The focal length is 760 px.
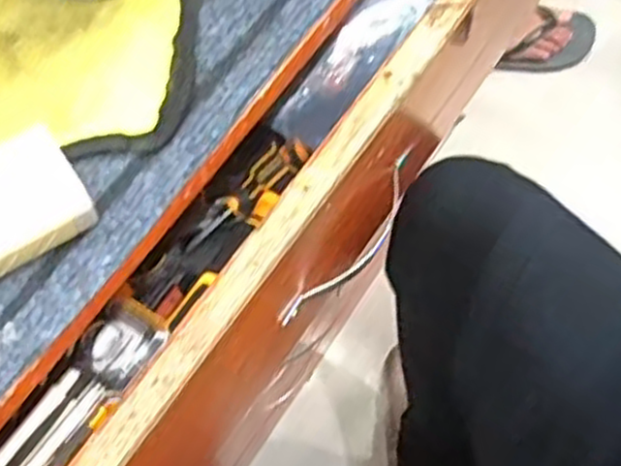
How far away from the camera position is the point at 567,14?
1.329 metres

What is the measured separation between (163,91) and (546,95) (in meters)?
1.104

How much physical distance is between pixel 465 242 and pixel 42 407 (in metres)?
0.369

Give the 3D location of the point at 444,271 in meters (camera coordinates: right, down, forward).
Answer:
(0.107, 0.032, 0.634)

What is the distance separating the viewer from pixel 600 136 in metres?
1.339

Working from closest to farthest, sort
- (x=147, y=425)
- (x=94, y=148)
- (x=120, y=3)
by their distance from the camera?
1. (x=147, y=425)
2. (x=94, y=148)
3. (x=120, y=3)

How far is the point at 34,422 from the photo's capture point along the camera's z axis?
0.382 metres

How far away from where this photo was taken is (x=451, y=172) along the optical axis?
0.672 m

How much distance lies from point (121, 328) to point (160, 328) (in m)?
0.022

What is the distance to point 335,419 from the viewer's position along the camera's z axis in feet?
3.400

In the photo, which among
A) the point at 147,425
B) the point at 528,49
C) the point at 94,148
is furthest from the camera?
the point at 528,49

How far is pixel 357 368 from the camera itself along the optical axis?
1.041 meters

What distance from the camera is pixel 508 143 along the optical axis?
132.5 cm

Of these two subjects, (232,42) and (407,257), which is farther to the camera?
(407,257)

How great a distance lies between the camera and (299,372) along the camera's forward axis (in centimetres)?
103.4

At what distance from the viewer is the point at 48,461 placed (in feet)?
1.211

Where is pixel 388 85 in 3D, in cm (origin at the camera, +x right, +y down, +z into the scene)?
(3.6, -6.9, 36.3)

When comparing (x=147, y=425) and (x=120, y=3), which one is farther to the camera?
(x=120, y=3)

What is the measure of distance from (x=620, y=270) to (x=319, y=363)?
517mm

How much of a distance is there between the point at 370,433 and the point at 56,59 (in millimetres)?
788

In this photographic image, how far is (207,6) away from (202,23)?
0.45 inches

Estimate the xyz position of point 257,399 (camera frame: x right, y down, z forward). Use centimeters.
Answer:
(-7.4, 22.6, 102.3)
